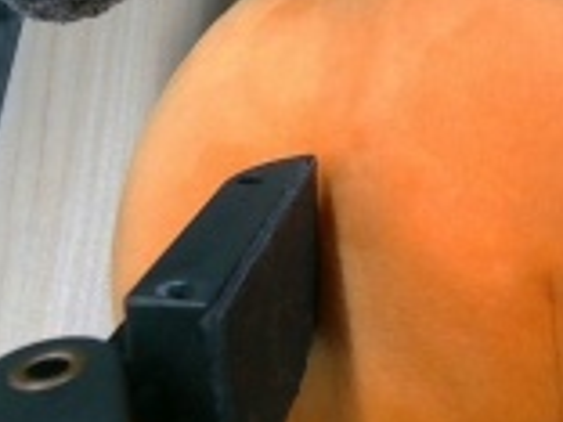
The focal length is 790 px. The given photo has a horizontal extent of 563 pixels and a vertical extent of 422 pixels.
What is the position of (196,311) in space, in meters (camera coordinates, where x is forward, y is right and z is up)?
(0.067, -0.006, -0.008)

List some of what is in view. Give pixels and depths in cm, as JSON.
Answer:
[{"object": "plush", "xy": [514, 117], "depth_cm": 8.6}]

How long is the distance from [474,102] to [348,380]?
3.5cm

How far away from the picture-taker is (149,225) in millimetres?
108

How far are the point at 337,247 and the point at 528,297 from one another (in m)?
0.023

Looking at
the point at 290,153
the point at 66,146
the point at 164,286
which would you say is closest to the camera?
the point at 164,286

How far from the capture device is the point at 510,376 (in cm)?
8.4

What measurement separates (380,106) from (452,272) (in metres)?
0.022

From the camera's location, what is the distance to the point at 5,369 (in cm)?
7.0

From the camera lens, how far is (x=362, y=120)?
9.4 centimetres

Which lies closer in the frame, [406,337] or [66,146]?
[406,337]

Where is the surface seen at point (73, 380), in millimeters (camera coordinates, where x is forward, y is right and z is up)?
(68, -15, -13)

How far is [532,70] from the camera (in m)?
0.087

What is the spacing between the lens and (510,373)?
8.4 centimetres

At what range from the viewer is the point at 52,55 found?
249 mm

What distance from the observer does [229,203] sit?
0.282 feet
